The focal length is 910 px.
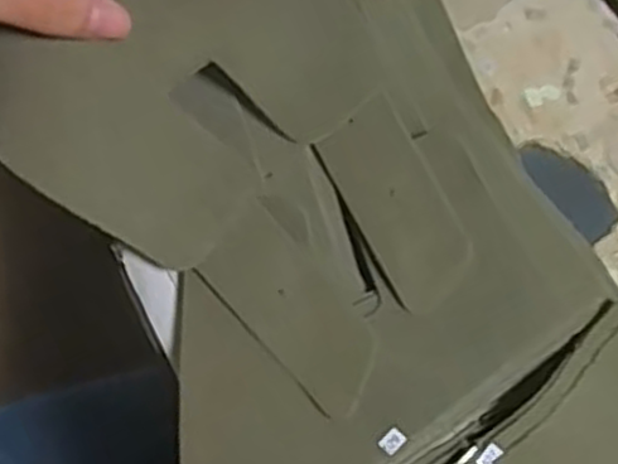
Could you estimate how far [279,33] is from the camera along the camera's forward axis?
0.975 ft

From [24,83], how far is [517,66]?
174mm

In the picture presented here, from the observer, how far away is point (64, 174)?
29.1cm

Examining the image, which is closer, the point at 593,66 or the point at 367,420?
the point at 367,420

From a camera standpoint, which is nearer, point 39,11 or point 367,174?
point 39,11

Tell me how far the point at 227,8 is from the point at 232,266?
0.084m

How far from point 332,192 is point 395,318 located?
0.047 m

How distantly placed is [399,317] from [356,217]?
3.6 cm

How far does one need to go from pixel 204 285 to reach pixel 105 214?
4.0 centimetres

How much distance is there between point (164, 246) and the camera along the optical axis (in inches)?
11.73

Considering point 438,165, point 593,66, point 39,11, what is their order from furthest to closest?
point 593,66 → point 438,165 → point 39,11

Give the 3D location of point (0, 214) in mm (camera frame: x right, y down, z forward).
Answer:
(-400, -23, 1180)

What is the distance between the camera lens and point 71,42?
28.9cm

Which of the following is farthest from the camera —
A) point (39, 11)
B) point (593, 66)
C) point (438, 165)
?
point (593, 66)

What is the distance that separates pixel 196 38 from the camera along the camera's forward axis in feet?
0.964

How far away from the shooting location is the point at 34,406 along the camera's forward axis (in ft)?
1.714

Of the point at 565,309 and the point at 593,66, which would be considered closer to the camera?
the point at 565,309

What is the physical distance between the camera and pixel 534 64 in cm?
33.5

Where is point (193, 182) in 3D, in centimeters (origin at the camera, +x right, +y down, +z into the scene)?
(-3.8, -1.6, 29.7)

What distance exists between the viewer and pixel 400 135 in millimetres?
300

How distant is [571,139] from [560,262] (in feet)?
0.170

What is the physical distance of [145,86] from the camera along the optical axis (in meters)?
0.293

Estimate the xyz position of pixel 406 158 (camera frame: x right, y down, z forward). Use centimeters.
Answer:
(3.2, -2.4, 30.0)
